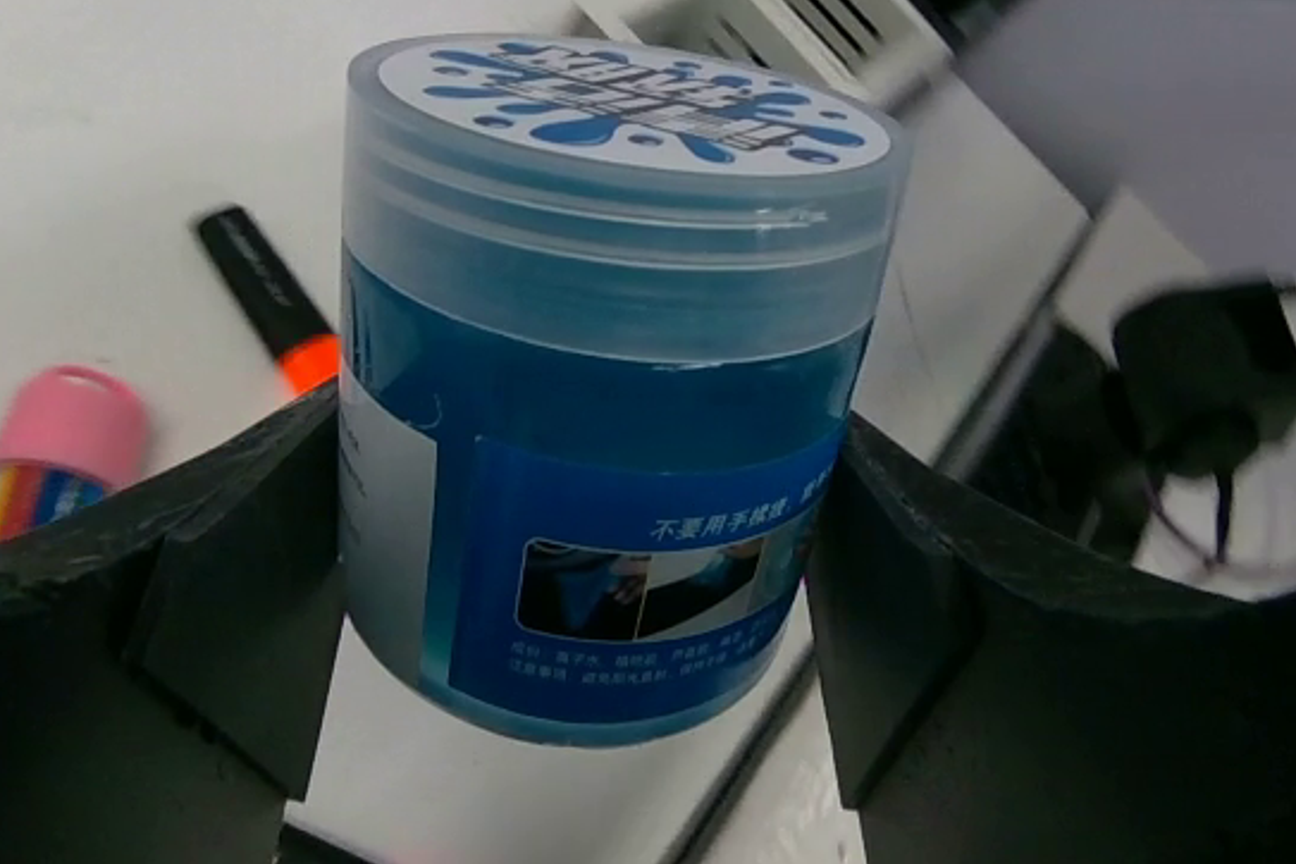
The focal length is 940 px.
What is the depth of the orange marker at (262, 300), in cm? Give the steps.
Physical size ≈ 2.4 cm
Edge pixels: (243, 313), (295, 279)
Size in pixels = √((295 - 243)² + (313 - 279)²) = 62 px
Depth = focal length × physical size / size in pixels = 940 × 2.4 / 62 = 36.4 cm
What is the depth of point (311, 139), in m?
0.43
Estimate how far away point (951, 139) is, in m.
0.67
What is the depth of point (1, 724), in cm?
6.3
